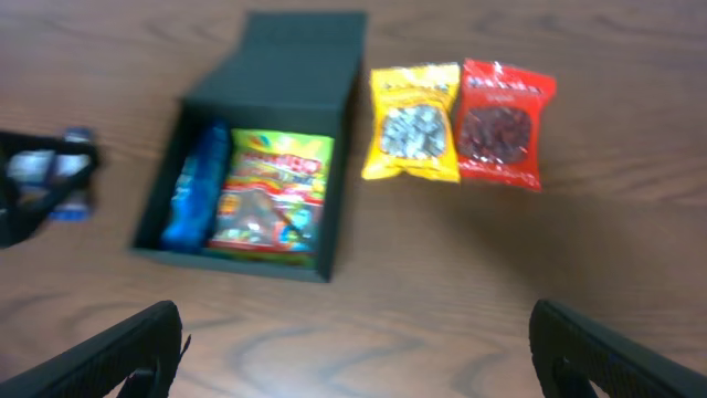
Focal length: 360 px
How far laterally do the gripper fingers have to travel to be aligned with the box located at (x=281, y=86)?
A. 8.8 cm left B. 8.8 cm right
A
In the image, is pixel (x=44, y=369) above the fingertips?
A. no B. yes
A
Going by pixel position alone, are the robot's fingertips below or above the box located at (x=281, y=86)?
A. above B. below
B
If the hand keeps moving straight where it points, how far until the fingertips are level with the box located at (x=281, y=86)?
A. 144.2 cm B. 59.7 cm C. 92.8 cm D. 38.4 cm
D
